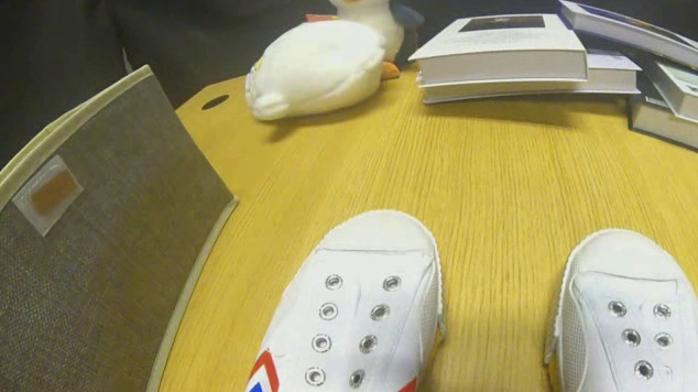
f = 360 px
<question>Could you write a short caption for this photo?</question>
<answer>A pair of white shoes without laces on a wooden surface, with plush toys, books and a grey fabric box around them.</answer>
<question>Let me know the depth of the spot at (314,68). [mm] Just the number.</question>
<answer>371</answer>
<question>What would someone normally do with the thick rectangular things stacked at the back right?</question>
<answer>They look like books, which people normally read.</answer>
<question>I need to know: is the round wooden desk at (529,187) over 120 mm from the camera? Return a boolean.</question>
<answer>true</answer>
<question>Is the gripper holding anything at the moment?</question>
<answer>No gripper fingers can be clearly seen, and nothing appears to be held.</answer>
